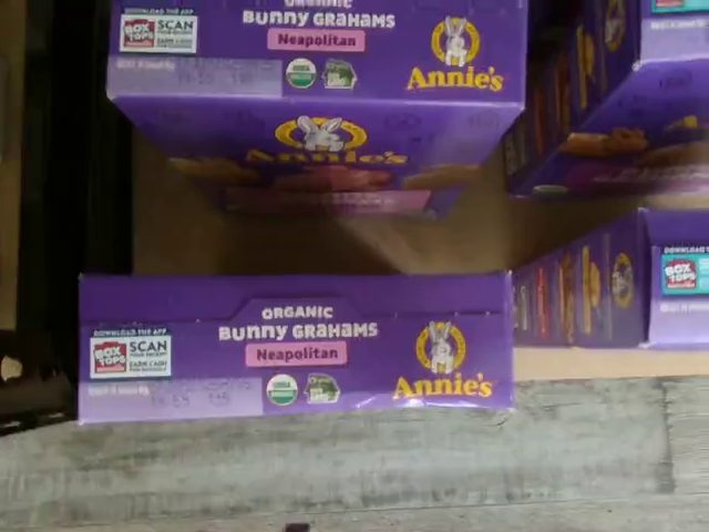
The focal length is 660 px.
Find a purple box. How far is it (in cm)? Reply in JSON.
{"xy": [178, 348], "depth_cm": 20.8}
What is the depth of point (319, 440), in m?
0.47
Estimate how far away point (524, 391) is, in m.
0.48
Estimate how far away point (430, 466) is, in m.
0.47
